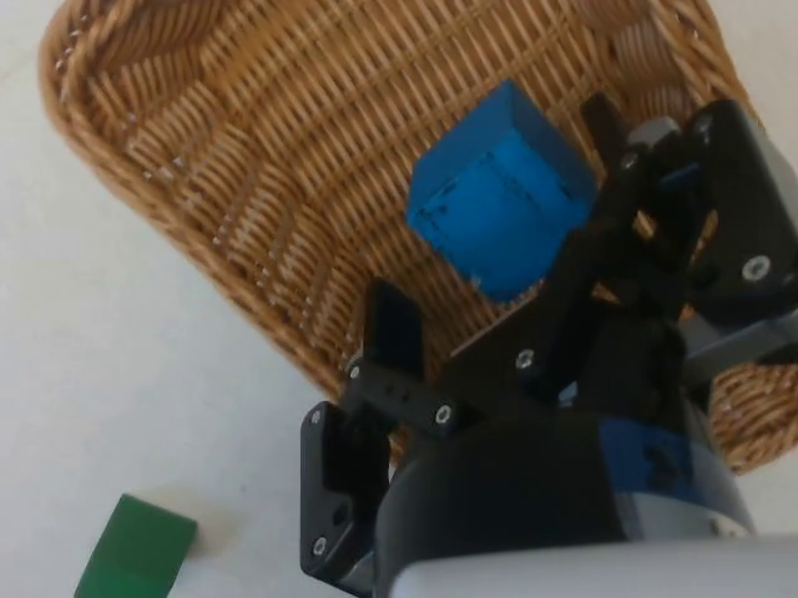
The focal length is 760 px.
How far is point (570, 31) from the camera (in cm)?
27.6
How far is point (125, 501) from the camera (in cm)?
47.2
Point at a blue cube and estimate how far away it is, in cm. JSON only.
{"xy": [500, 204], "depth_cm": 25.4}
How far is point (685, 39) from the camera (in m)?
0.228
